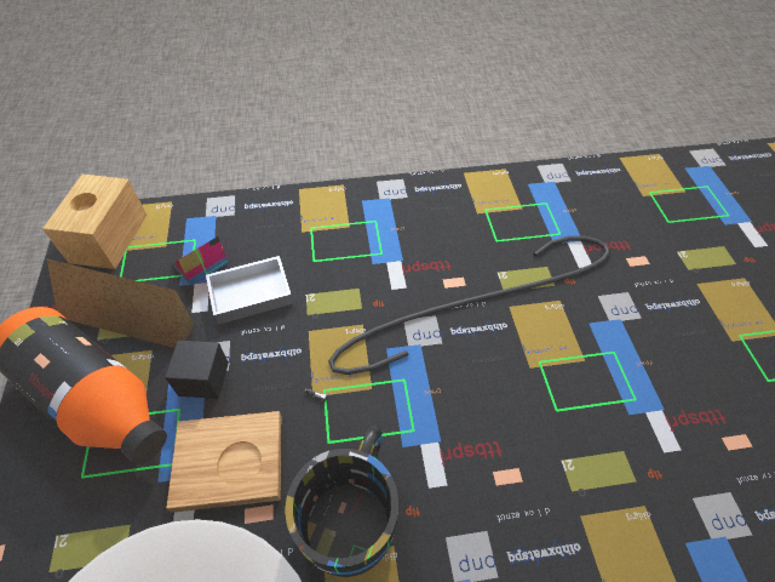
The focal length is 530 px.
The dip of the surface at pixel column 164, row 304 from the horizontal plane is 63 deg.
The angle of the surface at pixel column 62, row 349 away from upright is 72 deg.
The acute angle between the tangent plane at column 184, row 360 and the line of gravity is 90 deg.
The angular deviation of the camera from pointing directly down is 36 deg.
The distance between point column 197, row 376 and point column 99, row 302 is 5 inches.
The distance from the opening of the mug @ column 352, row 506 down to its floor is 2 inches.
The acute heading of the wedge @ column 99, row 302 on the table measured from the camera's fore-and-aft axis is 74 deg.
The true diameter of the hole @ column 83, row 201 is 1 inch.
